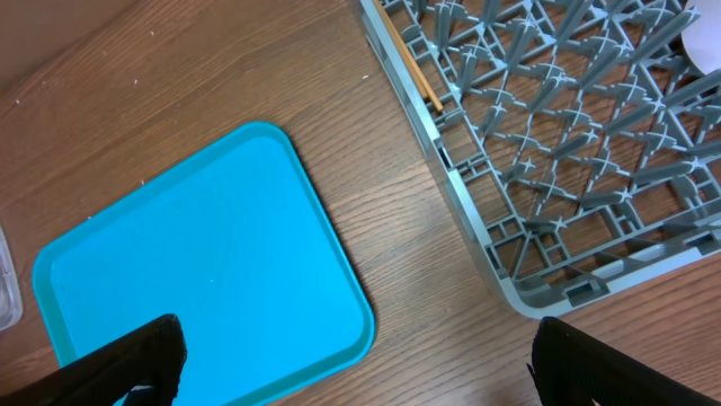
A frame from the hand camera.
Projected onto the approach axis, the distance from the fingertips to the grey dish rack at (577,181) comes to 272 mm.
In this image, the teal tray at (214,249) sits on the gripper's left.
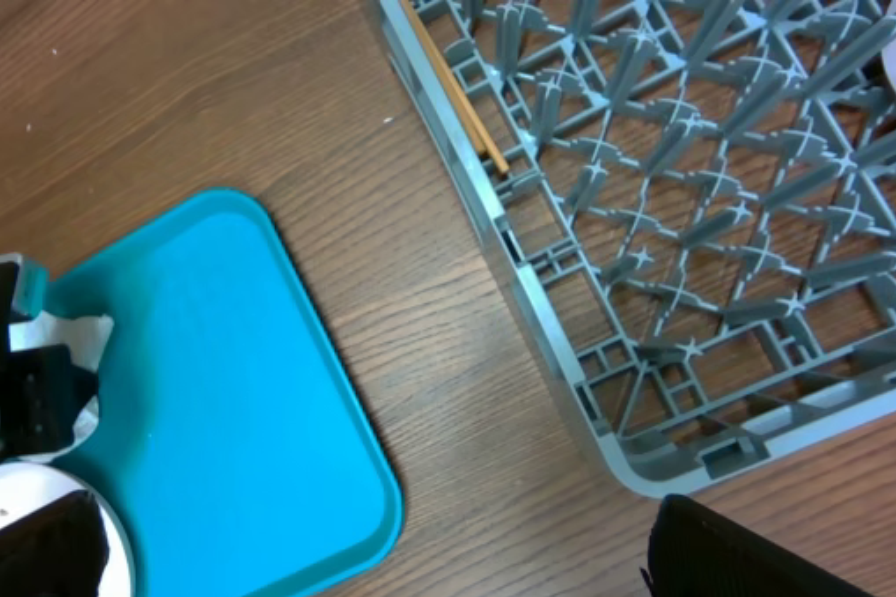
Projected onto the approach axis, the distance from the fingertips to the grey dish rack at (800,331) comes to 241 mm.
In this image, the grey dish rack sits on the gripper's right.
